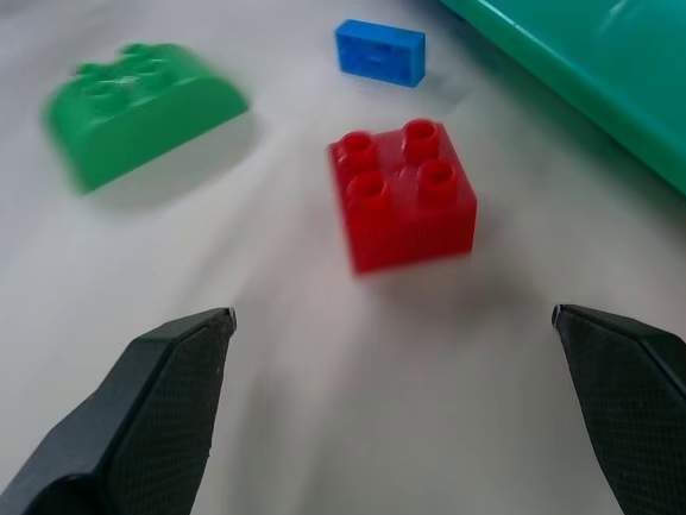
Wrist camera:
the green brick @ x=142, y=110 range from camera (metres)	0.147
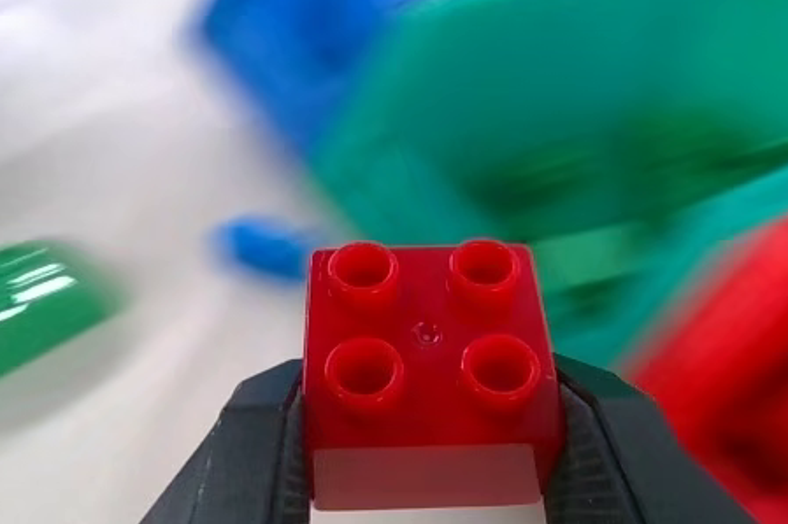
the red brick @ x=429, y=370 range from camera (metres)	0.086
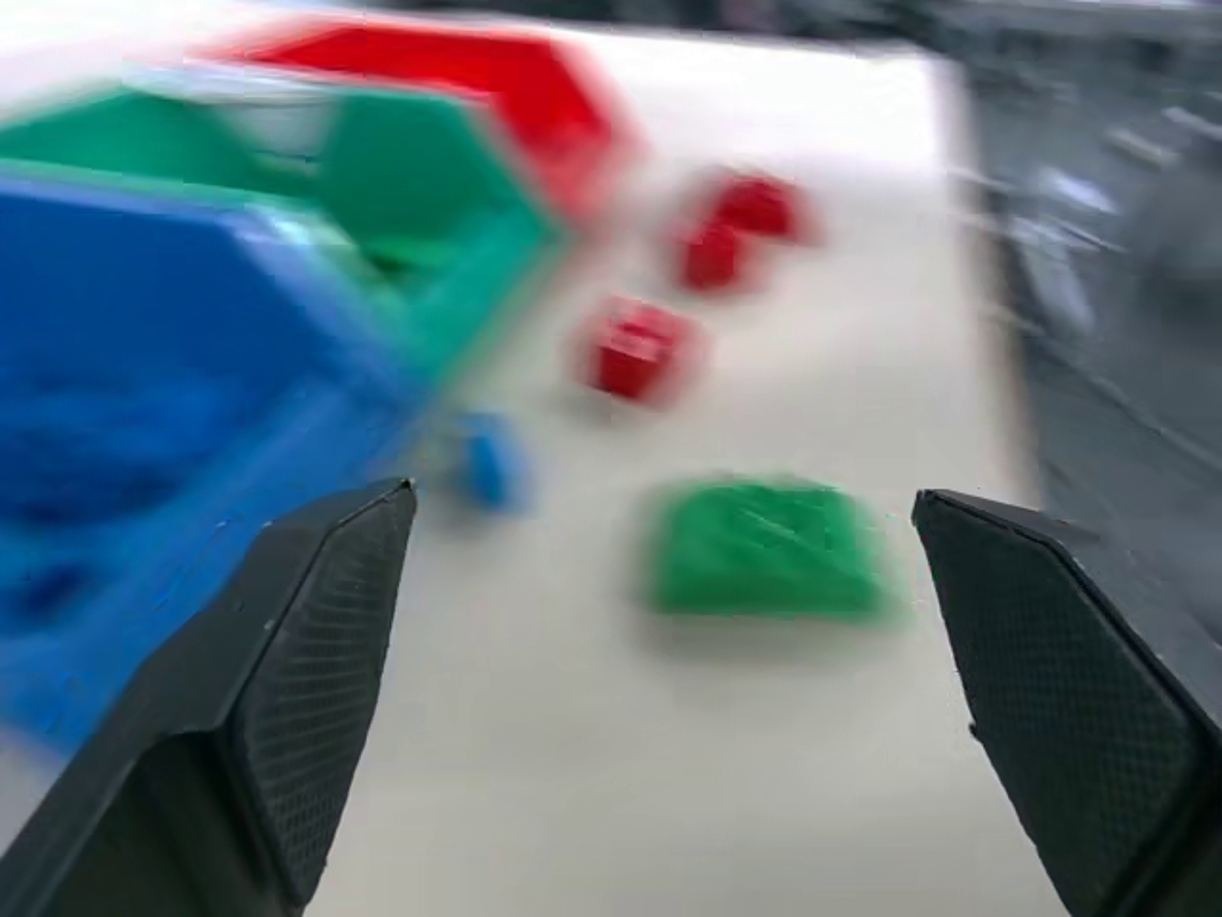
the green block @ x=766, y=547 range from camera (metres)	0.190
